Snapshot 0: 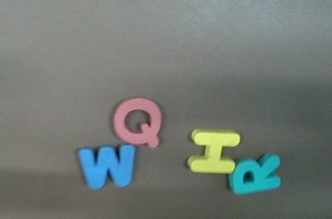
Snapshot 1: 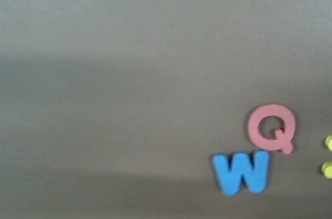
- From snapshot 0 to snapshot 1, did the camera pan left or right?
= left
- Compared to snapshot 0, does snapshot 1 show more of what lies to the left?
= yes
